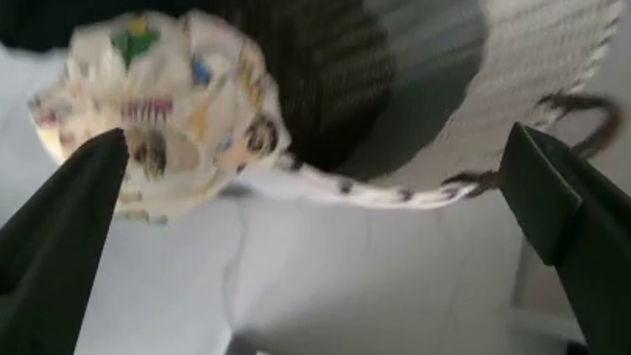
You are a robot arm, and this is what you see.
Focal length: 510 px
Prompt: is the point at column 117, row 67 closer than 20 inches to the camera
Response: yes

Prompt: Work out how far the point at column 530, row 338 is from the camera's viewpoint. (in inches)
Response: It's roughly 43.7 inches from the lens.

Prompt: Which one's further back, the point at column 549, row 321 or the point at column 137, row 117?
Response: I think the point at column 549, row 321.

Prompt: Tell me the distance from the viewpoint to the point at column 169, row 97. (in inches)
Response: 8.8 inches or so.

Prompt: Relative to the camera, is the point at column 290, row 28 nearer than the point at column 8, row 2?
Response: no

